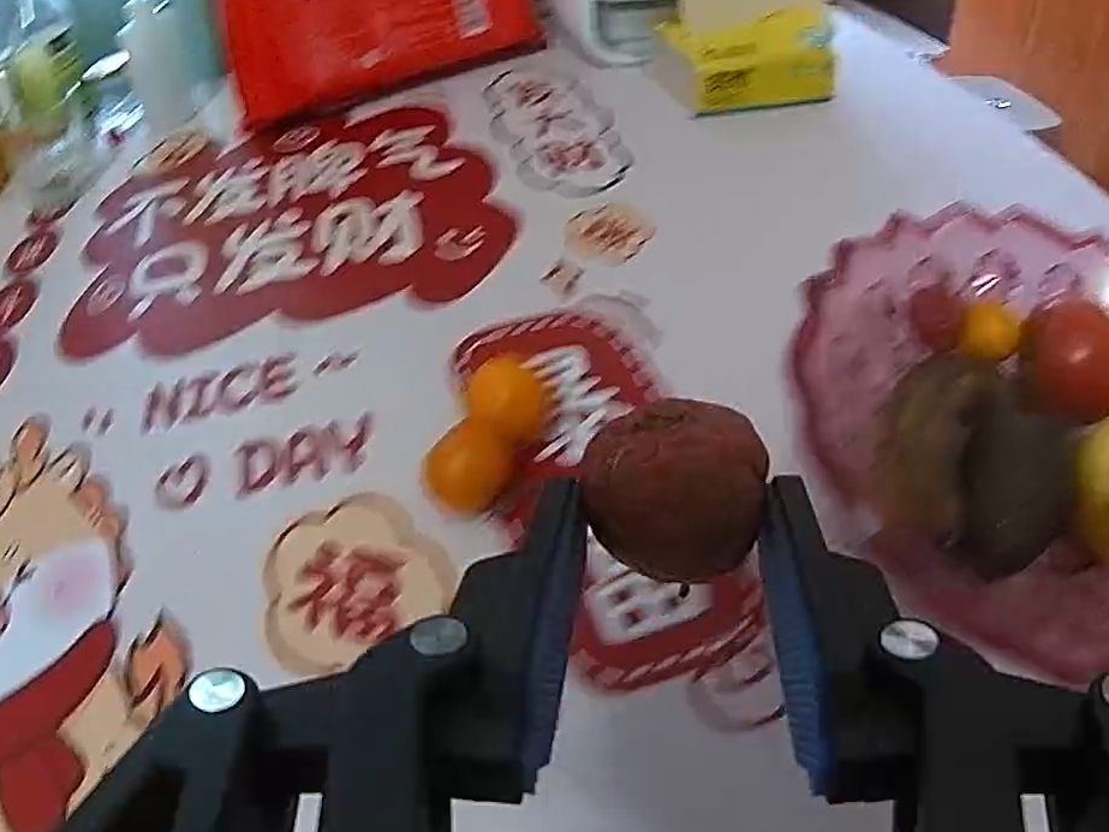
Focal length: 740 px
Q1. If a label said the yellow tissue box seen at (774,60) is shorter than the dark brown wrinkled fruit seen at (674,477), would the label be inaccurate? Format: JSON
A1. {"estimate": "yes"}

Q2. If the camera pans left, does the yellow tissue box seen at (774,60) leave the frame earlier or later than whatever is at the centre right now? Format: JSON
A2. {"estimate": "earlier"}

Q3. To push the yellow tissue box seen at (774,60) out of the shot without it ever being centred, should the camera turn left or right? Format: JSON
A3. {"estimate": "left"}

